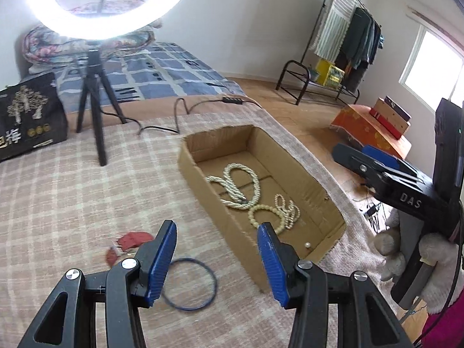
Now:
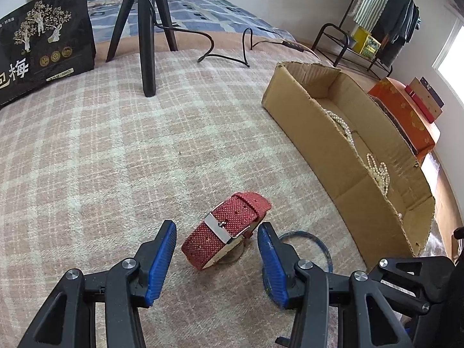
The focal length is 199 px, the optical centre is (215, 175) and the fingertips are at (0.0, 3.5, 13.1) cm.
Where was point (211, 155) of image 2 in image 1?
[134, 208]
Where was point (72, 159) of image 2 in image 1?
[53, 209]
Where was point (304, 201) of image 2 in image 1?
[195, 238]
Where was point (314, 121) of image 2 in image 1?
[200, 182]
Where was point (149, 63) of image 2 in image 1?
[99, 141]
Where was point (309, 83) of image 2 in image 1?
[221, 144]
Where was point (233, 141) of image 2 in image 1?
[149, 199]
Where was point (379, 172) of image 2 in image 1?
[285, 209]
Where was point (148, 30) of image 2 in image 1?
[97, 118]
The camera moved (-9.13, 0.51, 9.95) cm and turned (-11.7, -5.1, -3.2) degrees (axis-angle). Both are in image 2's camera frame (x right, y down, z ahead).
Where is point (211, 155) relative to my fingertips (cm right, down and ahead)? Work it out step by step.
In image 1: (134, 208)
Lens distortion: too large to triangulate
Estimated depth: about 18.5 cm
Right of the camera = (x - centre x) * depth / focal length = (211 - 215) * 18.5 / 199 = -0.4 cm
Down from the camera = (y - centre y) * depth / focal length = (155 - 175) * 18.5 / 199 = -1.9 cm
Offset = (right, down, depth) - fingertips = (-0.4, -1.9, 18.5) - (0.0, 3.5, 13.1) = (-0.4, -5.4, 5.4) cm
Is that point where the fingertips would close? no
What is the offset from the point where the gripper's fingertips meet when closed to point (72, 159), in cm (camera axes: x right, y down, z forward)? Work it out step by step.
In image 1: (53, 209)
Lens distortion: too large to triangulate
Estimated depth: about 15.3 cm
Right of the camera: about -13.6 cm
Down from the camera: about -1.5 cm
Offset = (right, down, depth) - fingertips = (-13.6, -1.5, 15.3) - (0.0, 3.5, 13.1) = (-13.6, -5.0, 2.2) cm
Is that point where the fingertips would close? no
